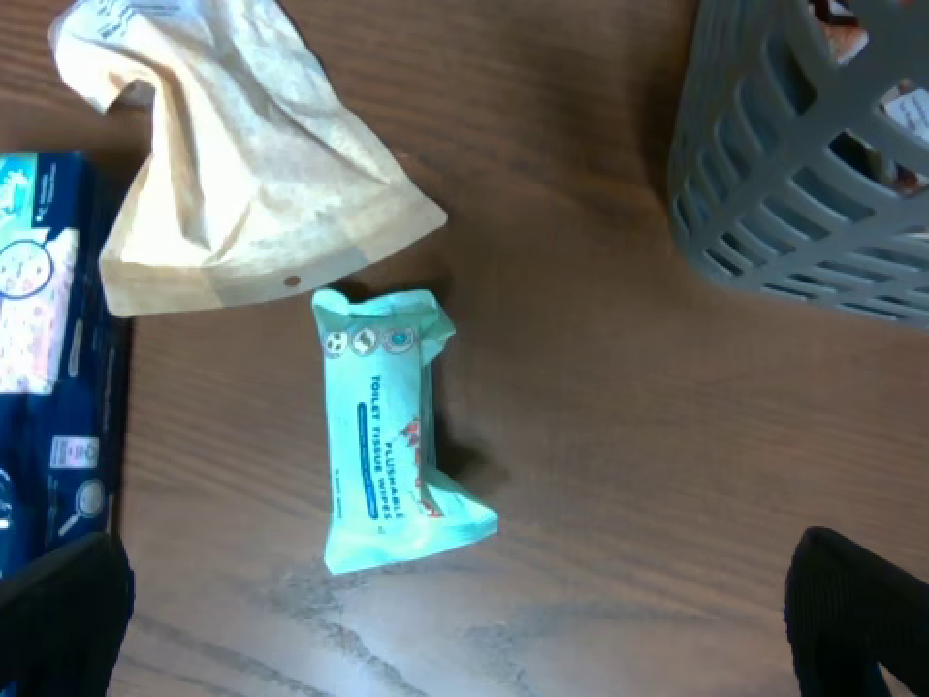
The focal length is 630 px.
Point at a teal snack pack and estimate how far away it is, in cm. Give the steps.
Location: (408, 515)
Edge pixels: (398, 294), (411, 558)
Size in pixels = sqrt((411 - 398)^2 + (558 - 294)^2) = 264 px
Real size: about 11.5 cm
Distance from the camera = focal length * real size / size in pixels = 630 * 11.5 / 264 = 27.4 cm
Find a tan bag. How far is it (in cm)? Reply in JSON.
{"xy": [274, 200], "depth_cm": 29.9}
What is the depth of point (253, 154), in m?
0.294
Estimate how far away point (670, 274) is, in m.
0.313
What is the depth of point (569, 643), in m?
0.292
